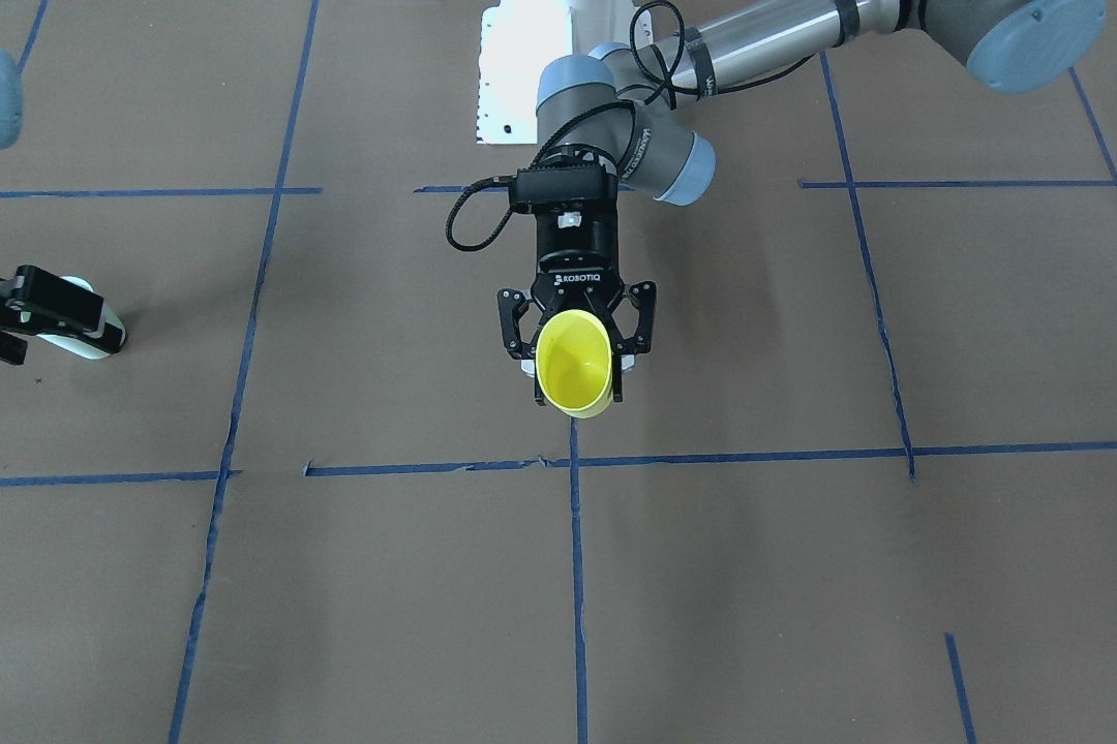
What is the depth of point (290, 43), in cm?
107.7
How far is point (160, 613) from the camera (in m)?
0.750
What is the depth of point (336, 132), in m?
1.017
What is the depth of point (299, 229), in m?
0.949
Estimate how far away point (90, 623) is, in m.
0.747
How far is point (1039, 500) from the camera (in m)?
0.843
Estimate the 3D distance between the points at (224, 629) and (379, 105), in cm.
72.6
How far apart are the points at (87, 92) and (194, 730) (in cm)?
89.2
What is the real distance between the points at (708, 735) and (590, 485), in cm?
28.7
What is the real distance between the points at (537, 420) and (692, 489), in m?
0.201
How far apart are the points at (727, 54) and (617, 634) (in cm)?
64.1
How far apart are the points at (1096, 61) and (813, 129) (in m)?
0.496
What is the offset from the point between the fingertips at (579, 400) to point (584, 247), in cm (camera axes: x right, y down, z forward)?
0.4, -13.2, 0.1
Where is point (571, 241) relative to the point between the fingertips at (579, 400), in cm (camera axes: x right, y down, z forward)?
-0.7, -13.7, 0.2
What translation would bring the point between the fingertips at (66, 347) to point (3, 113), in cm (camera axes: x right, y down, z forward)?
3.2, -15.9, -9.7
